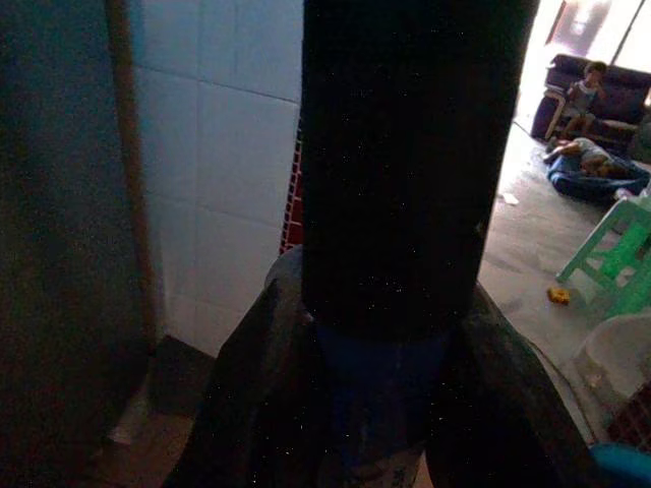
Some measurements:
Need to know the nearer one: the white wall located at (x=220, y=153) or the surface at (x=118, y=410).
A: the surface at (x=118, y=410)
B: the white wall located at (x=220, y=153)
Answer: B
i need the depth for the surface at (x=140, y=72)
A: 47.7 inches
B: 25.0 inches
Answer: B
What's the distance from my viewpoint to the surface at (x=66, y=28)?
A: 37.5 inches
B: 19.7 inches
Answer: B
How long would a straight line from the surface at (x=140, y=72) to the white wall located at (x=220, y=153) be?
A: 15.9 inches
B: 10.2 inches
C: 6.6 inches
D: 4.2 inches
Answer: C
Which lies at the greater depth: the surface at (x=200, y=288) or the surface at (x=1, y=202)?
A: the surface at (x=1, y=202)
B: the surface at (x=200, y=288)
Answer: B
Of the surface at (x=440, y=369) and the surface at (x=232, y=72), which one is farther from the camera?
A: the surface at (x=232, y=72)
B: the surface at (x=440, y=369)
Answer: A
